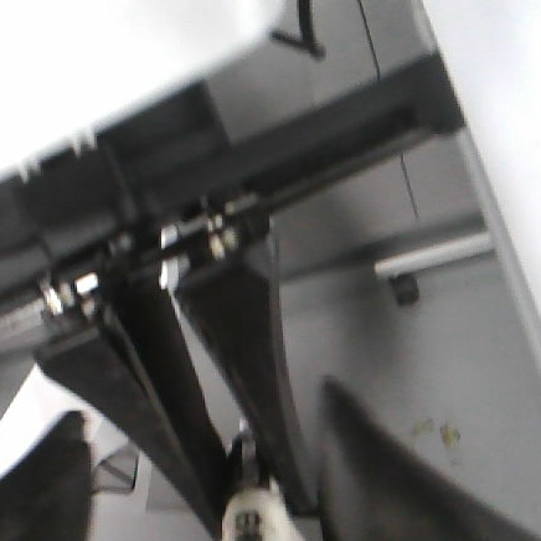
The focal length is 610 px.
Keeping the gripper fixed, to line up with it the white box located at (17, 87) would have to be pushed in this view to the right.
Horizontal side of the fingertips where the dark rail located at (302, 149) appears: right
